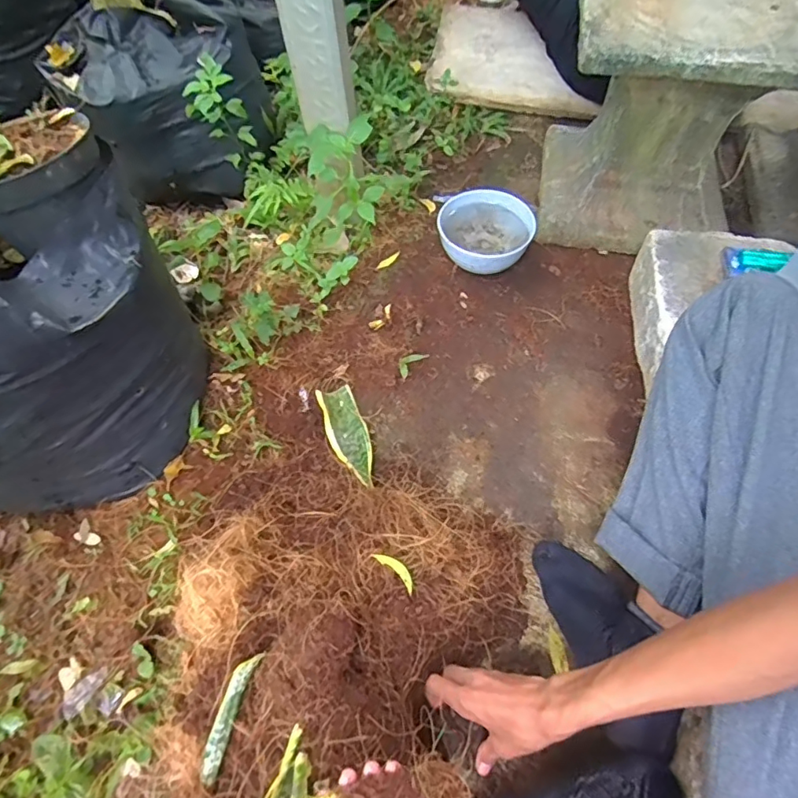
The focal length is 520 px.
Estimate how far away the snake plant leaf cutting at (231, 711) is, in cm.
45.8
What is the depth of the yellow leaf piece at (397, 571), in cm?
51.5
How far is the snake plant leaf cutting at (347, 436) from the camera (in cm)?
67.6
